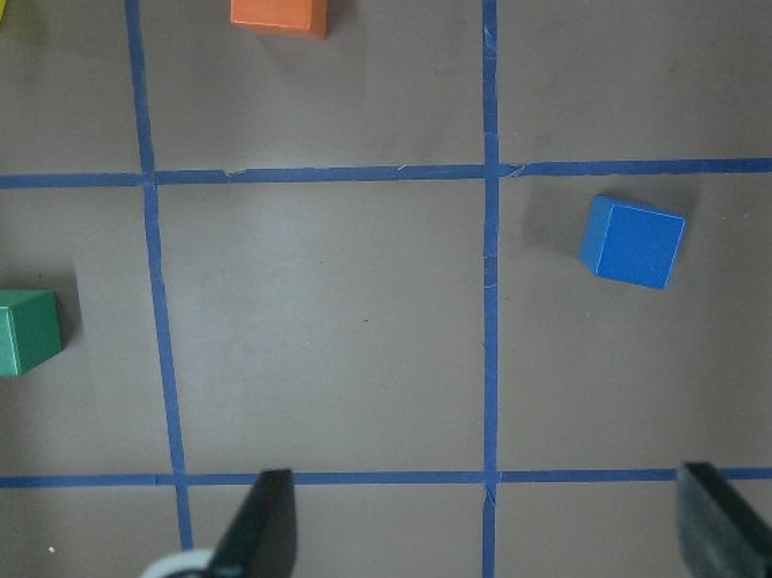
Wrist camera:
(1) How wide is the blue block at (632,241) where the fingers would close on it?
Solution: 62 mm
